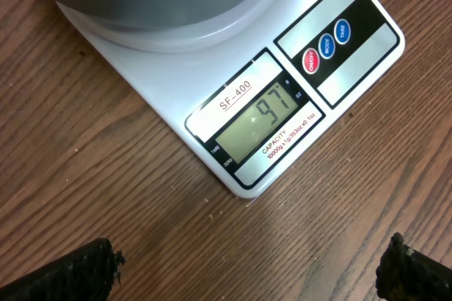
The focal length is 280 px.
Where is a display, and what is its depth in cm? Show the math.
Pixel: (267, 111)
Edge pixels: (227, 151), (287, 93)
Apparent span = √((287 - 227)² + (151 - 93)²) = 83 px
Physical span ≈ 5.0 cm
Distance from the camera = focal length × physical span / apparent span = 280 × 5.0 / 83 = 16.9 cm
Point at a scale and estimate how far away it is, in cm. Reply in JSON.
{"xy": [250, 77], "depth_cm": 16.6}
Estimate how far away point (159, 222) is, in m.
0.17
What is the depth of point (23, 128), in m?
0.17
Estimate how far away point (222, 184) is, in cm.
18.0
